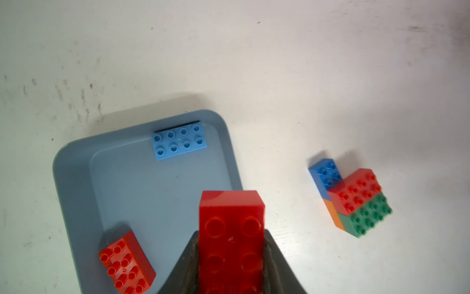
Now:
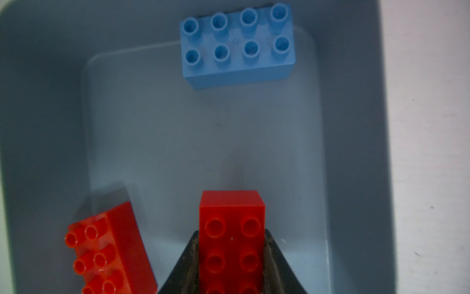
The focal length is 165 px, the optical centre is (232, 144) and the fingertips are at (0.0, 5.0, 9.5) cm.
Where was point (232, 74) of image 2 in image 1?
[180, 155]
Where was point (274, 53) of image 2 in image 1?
[196, 145]
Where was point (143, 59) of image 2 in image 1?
[128, 151]
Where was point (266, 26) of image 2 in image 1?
[192, 134]
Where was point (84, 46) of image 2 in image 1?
[89, 151]
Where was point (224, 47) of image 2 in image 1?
[174, 146]
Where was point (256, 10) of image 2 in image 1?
[186, 127]
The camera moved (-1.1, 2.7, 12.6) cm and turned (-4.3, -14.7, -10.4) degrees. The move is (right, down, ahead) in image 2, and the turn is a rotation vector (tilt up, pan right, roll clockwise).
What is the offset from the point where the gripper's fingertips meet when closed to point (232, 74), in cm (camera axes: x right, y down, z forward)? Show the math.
In image 1: (180, 155)
Lens distortion: small, but non-square pixels can throw off triangulation
Estimated depth ≈ 9.6 cm
Right of the camera ≈ 0.0 cm
Down from the camera ≈ -3.8 cm
From the fingertips = (right, down, depth) - fingertips = (0.0, -3.8, 9.6) - (0.0, 5.0, 9.5) = (0.0, -8.8, 0.1) cm
Is that point where the fingertips would close? no
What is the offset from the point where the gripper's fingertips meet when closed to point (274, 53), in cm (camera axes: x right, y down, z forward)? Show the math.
In image 1: (196, 145)
Lens distortion: small
Corrected for the turn = (196, 145) rotated by (4.3, 14.7, 10.4) degrees = (240, 130)
Parallax in y = 130 - 53 = 77 px
Pixels from centre = 130 - 144 = -14 px
Depth = (focal length · move down - pixels from centre · move ahead) / parallax = (165 · 2.7 - (-14) · 12.6) / 77 = (445.5 - (-176.4)) / 77 = 621.9 / 77 = 8.1 cm
Right of the camera ≈ 2.1 cm
Down from the camera ≈ -4.2 cm
From the fingertips = (right, down, depth) - fingertips = (2.1, -4.2, 8.1) - (0.0, 5.0, 9.5) = (2.1, -9.2, -1.4) cm
Is that point where the fingertips would close? no
